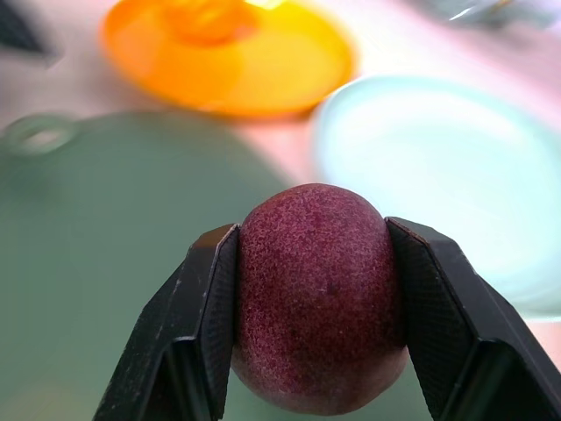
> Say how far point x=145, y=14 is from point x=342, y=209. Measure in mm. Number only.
290
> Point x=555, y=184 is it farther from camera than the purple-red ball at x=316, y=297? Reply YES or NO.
YES
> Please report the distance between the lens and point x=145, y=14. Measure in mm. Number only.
291
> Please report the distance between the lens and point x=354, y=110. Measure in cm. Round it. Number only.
26
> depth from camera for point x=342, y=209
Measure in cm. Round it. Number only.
9
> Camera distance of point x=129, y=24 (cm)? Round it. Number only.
28
